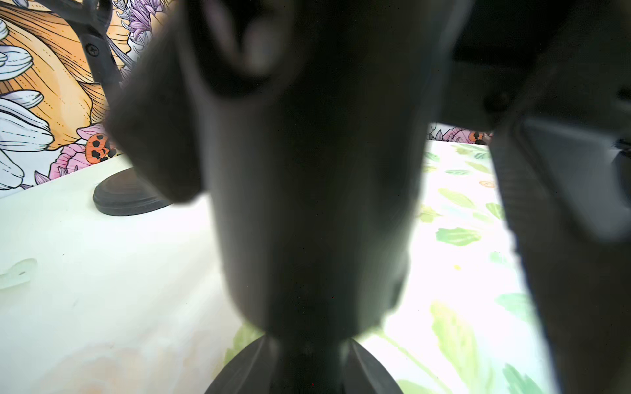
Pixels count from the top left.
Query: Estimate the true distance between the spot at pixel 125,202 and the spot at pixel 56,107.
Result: 9.9 inches
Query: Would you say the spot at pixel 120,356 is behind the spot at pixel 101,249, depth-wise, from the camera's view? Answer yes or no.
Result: No
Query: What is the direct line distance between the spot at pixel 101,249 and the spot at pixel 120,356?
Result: 4.9 inches
